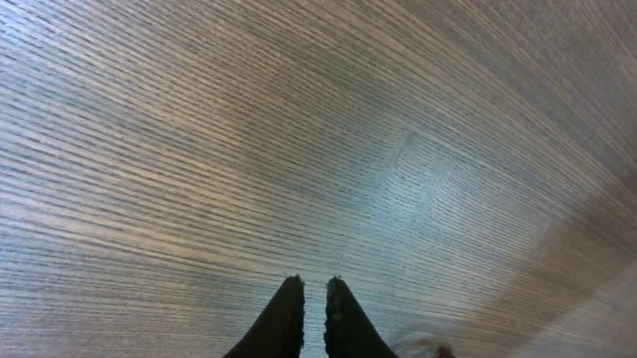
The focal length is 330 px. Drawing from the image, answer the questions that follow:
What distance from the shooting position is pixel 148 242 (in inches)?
5.29

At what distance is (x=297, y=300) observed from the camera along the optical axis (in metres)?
0.08

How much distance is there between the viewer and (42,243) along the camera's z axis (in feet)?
0.39

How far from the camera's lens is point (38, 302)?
0.412 feet

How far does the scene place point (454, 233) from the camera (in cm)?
20.6

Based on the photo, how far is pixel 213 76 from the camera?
12.4cm

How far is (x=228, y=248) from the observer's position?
14.9 centimetres

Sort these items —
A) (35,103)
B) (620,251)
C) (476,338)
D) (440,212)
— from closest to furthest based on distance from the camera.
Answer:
(35,103), (440,212), (476,338), (620,251)

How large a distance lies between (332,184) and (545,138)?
0.505 feet

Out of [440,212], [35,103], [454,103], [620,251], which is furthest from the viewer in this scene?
[620,251]

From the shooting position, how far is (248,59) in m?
0.13

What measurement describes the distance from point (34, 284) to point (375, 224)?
15.1 centimetres

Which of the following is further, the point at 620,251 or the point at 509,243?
the point at 620,251

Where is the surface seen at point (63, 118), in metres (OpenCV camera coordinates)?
(-0.087, -0.021, 0.110)

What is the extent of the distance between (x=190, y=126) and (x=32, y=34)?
0.173ft

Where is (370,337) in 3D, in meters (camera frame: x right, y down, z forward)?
(0.010, 0.030, 0.062)

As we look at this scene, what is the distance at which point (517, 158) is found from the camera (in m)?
0.21

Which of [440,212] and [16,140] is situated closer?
[16,140]

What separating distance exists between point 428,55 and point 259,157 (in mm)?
95

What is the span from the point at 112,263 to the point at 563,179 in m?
0.28

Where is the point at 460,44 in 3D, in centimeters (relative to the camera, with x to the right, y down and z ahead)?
(7.1, -6.8, 16.2)

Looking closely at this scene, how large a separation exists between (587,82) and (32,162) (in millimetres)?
296

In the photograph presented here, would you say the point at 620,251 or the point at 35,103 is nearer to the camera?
the point at 35,103
